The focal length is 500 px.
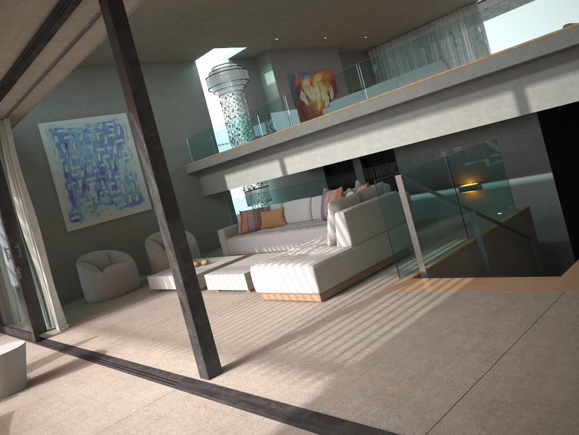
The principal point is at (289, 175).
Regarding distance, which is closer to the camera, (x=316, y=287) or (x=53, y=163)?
(x=316, y=287)

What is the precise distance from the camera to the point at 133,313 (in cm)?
655

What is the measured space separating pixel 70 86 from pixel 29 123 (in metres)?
1.08

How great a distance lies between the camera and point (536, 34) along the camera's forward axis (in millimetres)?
5527

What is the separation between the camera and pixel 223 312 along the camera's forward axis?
5324mm

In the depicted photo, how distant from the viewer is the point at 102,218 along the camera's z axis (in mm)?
9613

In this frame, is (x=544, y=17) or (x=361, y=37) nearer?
(x=544, y=17)

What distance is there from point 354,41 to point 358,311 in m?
11.1

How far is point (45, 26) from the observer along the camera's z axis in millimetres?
4053

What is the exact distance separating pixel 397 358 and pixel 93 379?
2.74 m

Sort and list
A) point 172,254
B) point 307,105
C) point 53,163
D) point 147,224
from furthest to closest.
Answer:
point 147,224, point 53,163, point 307,105, point 172,254

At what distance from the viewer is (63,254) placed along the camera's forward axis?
9.08 m

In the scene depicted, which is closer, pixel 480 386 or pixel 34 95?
pixel 480 386

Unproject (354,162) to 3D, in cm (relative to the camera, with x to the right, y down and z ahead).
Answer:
(130, -27, 1005)

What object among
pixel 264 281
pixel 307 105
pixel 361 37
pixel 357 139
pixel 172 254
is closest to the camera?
pixel 172 254

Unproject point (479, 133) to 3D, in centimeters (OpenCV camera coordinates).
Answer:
(306, -67, 806)

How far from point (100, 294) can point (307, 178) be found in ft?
16.3

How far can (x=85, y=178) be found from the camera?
31.3 feet

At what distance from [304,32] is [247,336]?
8.81 m

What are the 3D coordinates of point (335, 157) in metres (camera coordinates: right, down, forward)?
(0.75, -0.29, 8.15)

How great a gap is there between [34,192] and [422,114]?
680cm

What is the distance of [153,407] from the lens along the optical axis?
11.1 ft

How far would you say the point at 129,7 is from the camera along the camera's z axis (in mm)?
4193
